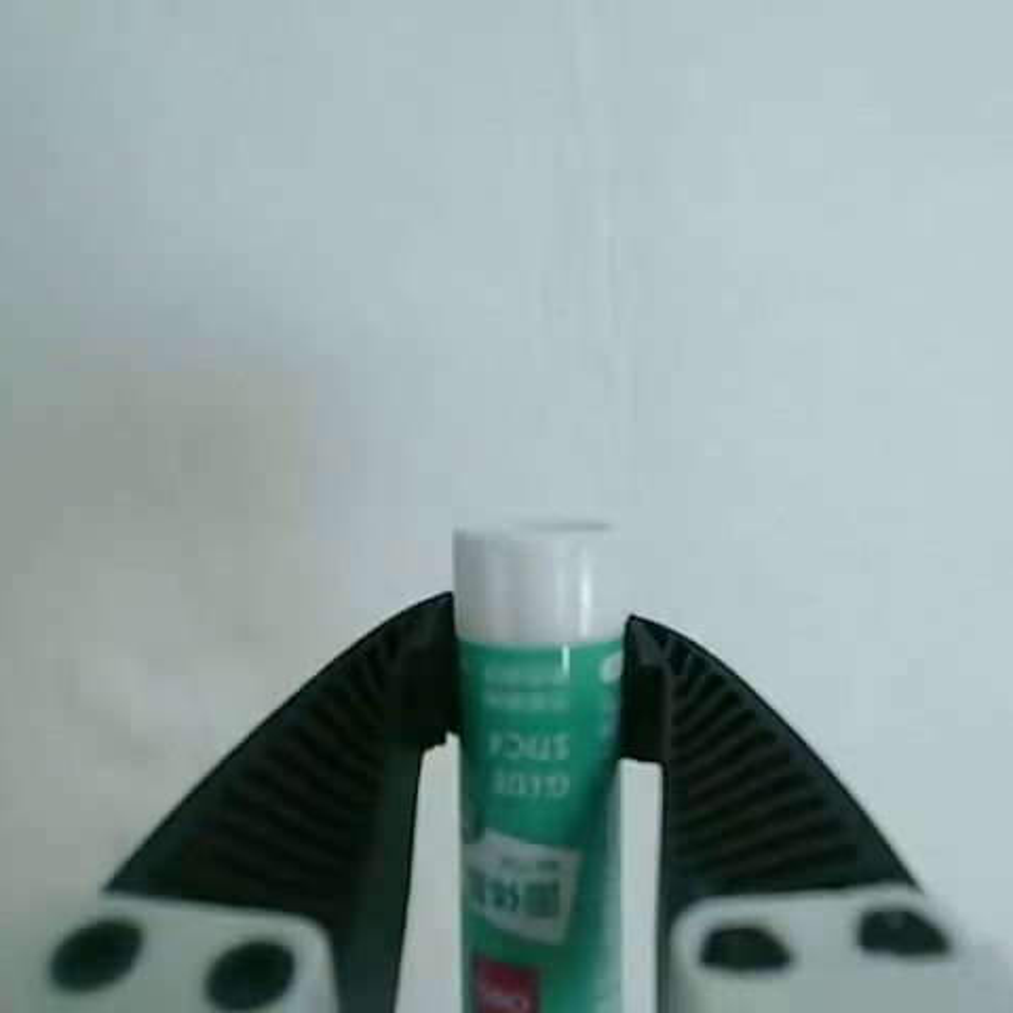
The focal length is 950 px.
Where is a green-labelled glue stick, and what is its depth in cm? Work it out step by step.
Location: (541, 610)
Edge pixels: (463, 768), (615, 768)
Apparent span = 615 - 463 = 152 px
Actual span ~ 2.0 cm
Distance = focal length * actual span / apparent span = 950 * 2.0 / 152 = 12.5 cm
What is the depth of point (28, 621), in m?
0.234
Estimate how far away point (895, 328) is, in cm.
24.1
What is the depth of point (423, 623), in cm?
12.7
